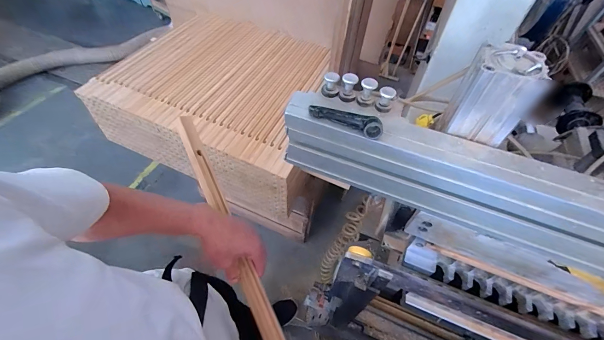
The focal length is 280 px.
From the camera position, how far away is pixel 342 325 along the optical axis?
91.7 cm

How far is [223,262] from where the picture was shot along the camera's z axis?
428mm

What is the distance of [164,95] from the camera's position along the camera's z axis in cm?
93.2

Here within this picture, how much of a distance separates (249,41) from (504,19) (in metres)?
0.892

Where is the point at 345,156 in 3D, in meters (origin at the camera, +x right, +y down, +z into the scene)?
(0.058, -0.018, 0.378)

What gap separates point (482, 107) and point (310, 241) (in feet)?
4.555

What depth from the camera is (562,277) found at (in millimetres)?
378

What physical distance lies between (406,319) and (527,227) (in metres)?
0.645

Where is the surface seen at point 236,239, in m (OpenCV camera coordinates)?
(-0.098, 0.105, 0.425)

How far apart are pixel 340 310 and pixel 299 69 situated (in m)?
0.827

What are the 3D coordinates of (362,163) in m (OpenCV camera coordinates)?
(0.080, -0.009, 0.373)

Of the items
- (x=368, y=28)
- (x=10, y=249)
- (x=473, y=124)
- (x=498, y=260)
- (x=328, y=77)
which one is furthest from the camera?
(x=368, y=28)

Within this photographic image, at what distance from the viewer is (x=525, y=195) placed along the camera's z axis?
0.302 meters

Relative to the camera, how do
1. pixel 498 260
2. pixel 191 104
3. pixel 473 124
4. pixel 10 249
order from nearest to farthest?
pixel 10 249 < pixel 473 124 < pixel 498 260 < pixel 191 104

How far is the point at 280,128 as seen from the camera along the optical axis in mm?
841

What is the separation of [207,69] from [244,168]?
17.57 inches

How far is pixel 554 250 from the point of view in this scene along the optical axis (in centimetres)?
35.1

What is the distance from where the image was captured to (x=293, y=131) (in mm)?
378

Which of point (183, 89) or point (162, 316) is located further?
point (183, 89)

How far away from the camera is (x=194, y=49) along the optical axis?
1.115 metres

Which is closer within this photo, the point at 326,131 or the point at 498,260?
the point at 326,131

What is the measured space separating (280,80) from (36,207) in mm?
857

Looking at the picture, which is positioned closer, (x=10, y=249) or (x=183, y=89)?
(x=10, y=249)
